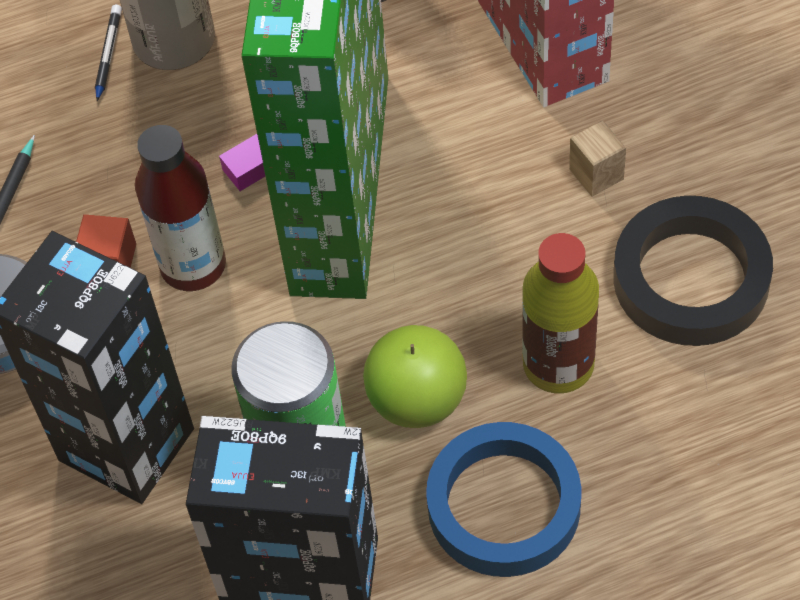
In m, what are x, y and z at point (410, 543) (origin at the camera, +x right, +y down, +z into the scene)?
(0.007, 0.163, 1.302)

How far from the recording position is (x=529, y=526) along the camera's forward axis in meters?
1.303

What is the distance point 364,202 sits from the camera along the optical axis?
4.474 feet

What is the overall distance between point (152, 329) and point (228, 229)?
9.07 inches

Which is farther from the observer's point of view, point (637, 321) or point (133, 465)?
point (637, 321)

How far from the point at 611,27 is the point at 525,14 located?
64 mm

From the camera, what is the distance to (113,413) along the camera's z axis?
4.010 feet

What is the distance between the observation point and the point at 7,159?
1.484 m

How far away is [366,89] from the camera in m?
1.349

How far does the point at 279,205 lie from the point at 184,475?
0.652 feet

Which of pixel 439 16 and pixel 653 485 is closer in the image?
pixel 653 485

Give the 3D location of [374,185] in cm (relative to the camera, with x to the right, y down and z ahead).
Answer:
(-1.9, -8.4, 142.8)

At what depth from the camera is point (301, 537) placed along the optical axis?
1.170 metres

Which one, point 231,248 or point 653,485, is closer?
point 653,485

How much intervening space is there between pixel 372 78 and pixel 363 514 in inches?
13.39

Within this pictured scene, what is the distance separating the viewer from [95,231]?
1.401 m

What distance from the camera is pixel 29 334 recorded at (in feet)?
3.835

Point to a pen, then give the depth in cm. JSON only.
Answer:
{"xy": [107, 50], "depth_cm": 152.3}
